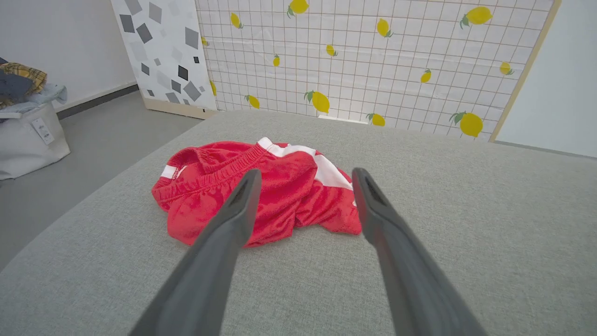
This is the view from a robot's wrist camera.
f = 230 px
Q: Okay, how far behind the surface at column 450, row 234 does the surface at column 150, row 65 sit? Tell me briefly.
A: Approximately 87.4 cm.
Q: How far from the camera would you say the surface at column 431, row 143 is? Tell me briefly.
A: Roughly 38.3 cm from the viewpoint.
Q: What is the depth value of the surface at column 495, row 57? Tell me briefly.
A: Roughly 66.7 cm.
